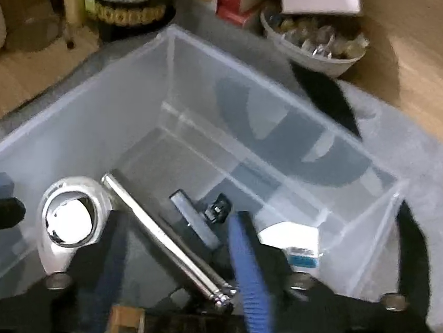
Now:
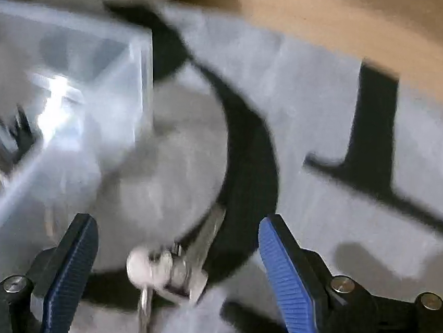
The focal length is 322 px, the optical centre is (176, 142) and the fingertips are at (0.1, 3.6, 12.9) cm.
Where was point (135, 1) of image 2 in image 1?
[322, 70]
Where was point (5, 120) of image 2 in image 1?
[194, 199]
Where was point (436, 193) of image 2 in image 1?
out of view
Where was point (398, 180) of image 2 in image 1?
out of view
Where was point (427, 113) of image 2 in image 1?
out of view
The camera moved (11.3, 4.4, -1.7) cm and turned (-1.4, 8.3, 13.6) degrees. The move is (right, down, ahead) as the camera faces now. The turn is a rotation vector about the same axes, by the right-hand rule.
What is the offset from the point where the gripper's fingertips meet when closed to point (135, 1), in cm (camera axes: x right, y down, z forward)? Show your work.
In image 1: (322, 70)
Lens distortion: too large to triangulate
Estimated depth ~ 29.2 cm
Right of the camera ~ -4.0 cm
Down from the camera ~ -13.8 cm
Offset = (right, down, depth) - fingertips = (-4.0, -13.8, 29.2) - (0.1, 3.6, 12.9) = (-4.1, -17.4, 16.3) cm
Between the fingers? no
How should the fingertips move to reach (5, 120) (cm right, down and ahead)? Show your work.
In image 1: (194, 199)
Lens distortion: too large to triangulate
Estimated depth ~ 22.5 cm
Right of the camera ~ -13.4 cm
Down from the camera ~ -1.7 cm
Offset = (right, down, depth) - fingertips = (-13.4, -1.7, 22.5) - (0.1, 3.6, 12.9) = (-13.5, -5.3, 9.6) cm
Between the fingers? no
